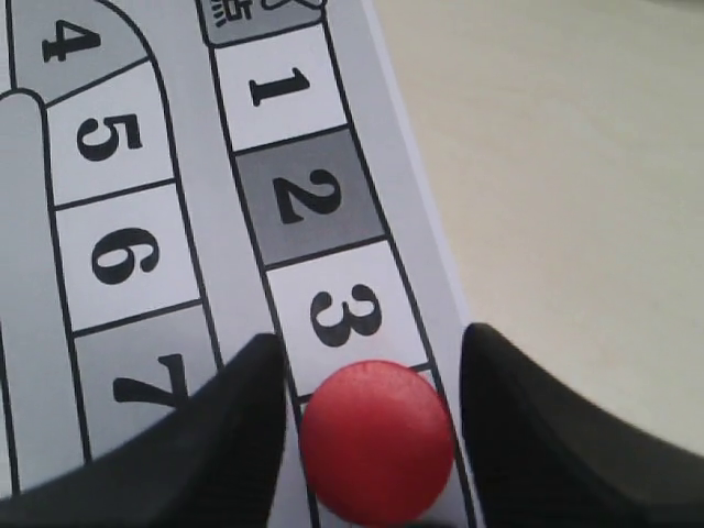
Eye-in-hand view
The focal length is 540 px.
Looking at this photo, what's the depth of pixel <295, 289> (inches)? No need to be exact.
7 in.
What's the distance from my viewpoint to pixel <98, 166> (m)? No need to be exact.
0.20 m.
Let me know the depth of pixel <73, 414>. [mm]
174 mm.
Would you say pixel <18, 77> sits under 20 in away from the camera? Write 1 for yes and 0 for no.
1
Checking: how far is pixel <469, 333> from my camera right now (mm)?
111 mm.
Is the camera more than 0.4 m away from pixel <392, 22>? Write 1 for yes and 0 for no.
0
